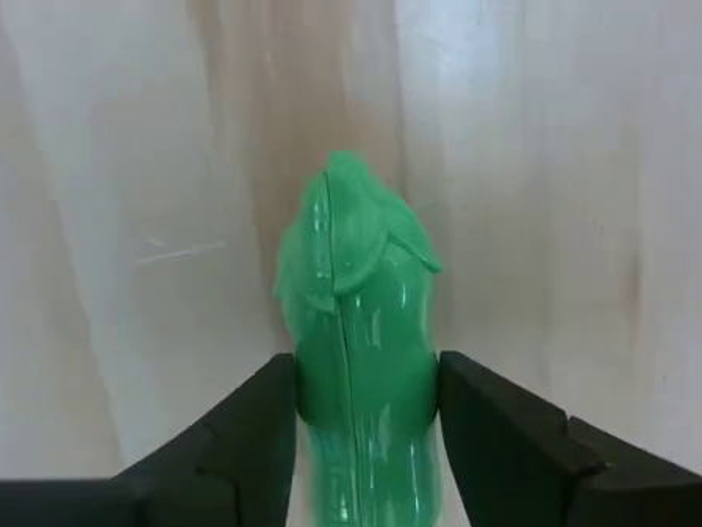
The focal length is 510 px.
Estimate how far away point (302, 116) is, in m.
0.110
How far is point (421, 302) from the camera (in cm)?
9.6
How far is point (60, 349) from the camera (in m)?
0.124
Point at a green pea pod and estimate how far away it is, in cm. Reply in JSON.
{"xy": [357, 257], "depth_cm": 9.1}
